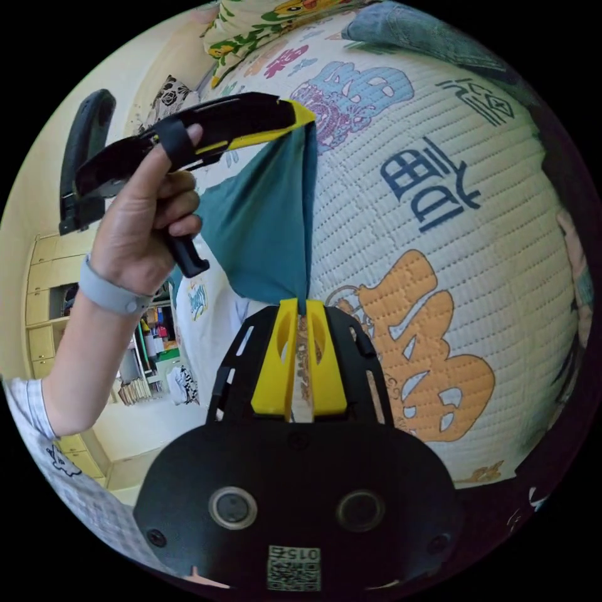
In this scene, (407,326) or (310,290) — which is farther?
(310,290)

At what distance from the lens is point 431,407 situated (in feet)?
0.34

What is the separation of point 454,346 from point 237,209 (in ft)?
0.96

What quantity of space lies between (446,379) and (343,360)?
0.301ft

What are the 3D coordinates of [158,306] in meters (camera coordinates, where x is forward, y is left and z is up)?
(1.920, 1.946, -0.012)

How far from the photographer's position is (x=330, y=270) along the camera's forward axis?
0.15m

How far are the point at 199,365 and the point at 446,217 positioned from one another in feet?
2.27

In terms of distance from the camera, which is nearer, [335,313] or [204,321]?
[335,313]

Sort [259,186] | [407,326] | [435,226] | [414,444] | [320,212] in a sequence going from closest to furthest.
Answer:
[414,444], [435,226], [407,326], [320,212], [259,186]

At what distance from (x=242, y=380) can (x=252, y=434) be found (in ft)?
0.08

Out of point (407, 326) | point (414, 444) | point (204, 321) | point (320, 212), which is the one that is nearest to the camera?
point (414, 444)

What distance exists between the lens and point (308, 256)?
16.2cm

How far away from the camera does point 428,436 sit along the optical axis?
0.340 feet

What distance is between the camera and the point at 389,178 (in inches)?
3.98

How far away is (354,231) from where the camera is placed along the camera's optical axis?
0.423 ft

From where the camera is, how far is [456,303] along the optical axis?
0.291 ft

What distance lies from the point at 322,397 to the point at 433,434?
0.443 feet

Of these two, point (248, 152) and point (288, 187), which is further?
point (248, 152)

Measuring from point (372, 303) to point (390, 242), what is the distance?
0.05m

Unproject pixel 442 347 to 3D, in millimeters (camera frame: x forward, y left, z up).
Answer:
(97, -97, -29)

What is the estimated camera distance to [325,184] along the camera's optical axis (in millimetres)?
137

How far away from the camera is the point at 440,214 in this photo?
0.09 metres

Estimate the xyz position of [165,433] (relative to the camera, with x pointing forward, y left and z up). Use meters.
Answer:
(1.711, 2.028, -1.875)
